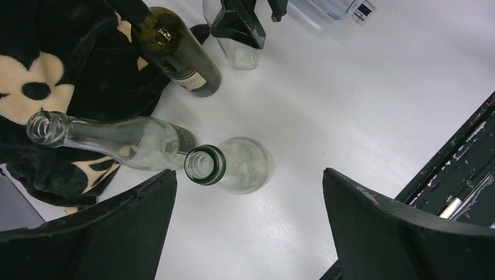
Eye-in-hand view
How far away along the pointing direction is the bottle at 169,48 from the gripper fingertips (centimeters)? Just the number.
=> 21.7
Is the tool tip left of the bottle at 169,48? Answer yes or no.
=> No.
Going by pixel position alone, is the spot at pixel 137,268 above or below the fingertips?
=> Below.
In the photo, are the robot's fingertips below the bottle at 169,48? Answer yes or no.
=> Yes.
